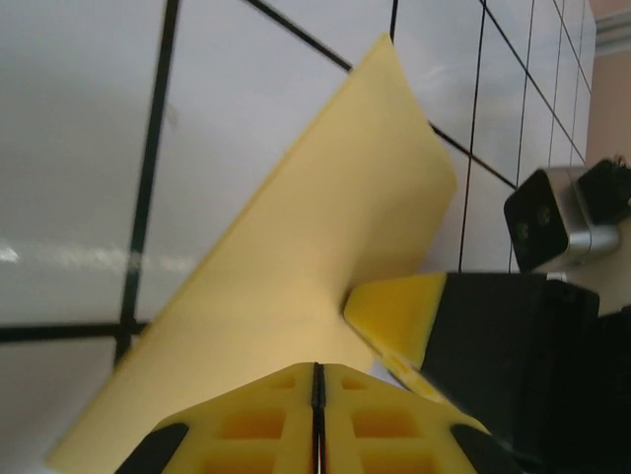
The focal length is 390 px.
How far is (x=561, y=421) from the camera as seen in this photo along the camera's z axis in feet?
0.392

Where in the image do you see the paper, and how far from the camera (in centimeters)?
(325, 227), 15.0 centimeters

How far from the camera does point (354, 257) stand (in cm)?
16.4

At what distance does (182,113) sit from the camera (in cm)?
10.5

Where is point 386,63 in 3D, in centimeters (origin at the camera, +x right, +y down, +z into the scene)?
(3.3, -7.9, 17.4)

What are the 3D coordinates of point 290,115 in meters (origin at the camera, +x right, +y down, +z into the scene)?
(-0.008, -0.043, 0.134)

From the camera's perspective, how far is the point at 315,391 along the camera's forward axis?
77 mm

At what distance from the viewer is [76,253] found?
8.8cm

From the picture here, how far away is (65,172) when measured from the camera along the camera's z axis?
86 mm

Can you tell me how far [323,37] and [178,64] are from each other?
0.063 meters

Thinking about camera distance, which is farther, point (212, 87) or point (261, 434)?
point (212, 87)

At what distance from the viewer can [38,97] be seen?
0.082 metres

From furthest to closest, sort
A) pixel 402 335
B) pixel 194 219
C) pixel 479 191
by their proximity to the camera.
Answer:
1. pixel 479 191
2. pixel 402 335
3. pixel 194 219

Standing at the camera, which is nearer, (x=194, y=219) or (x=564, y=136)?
(x=194, y=219)

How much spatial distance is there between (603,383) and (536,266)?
0.243ft

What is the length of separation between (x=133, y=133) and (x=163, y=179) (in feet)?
0.043

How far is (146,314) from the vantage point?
0.101 meters

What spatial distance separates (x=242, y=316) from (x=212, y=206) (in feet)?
0.117
